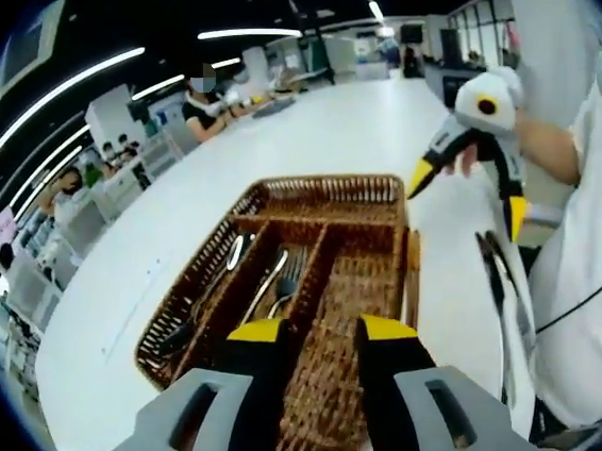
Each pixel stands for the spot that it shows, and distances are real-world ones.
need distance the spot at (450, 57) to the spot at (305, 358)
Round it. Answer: 341 cm
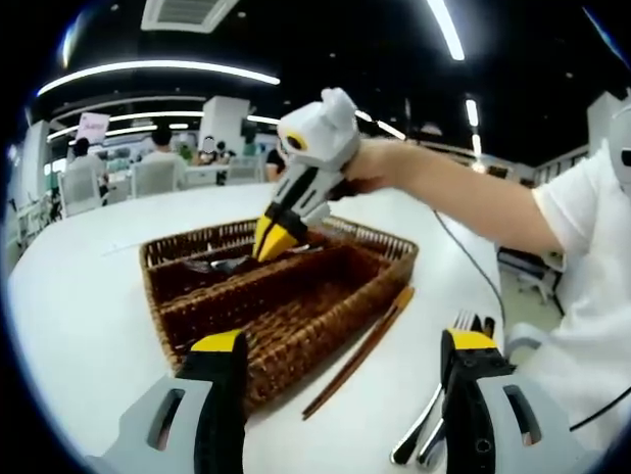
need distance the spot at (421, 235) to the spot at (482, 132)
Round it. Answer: 443 cm
